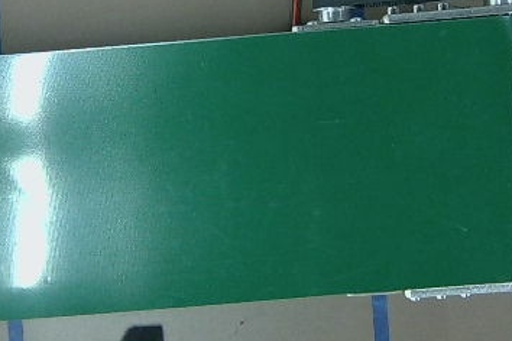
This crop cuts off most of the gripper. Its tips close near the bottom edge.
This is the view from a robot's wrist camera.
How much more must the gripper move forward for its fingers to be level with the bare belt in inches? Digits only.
8.7

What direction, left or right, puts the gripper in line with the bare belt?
left

